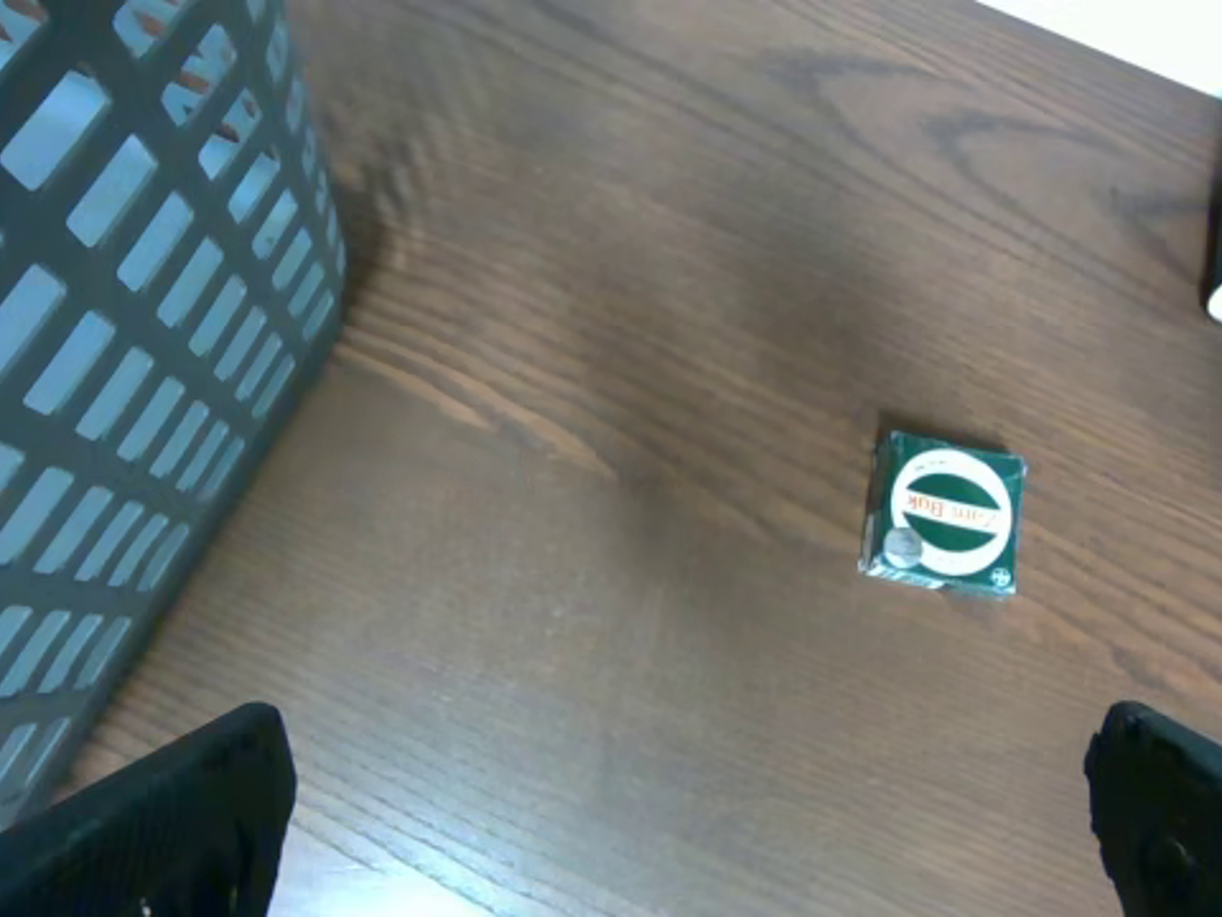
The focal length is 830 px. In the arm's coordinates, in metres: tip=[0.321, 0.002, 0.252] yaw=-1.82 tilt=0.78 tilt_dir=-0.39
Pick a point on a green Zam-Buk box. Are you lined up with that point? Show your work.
Green Zam-Buk box: at (945, 487)
Where the gripper would land, going straight down: (587, 734)
Offset right in the picture ≈ 0.152 m
Offset up in the picture ≈ 0.106 m
Picture right, in the arm's axes = (cos(yaw), sin(yaw)) = (cos(-1.82), sin(-1.82)) = (-0.247, -0.969)
Picture up, in the arm's axes = (-sin(yaw), cos(yaw)) = (0.969, -0.247)
Move = offset right * picture right + offset up * picture up = 0.152 * (-0.247, -0.969) + 0.106 * (0.969, -0.247) = (0.065, -0.173) m
Goal = tip + move = (0.321, 0.002) + (0.065, -0.173) = (0.386, -0.171) m
Length of the move = sqrt(0.065^2 + (-0.173)^2) = 0.185 m
Lined up (within 0.02 m)? 0.185 >= 0.02, so no
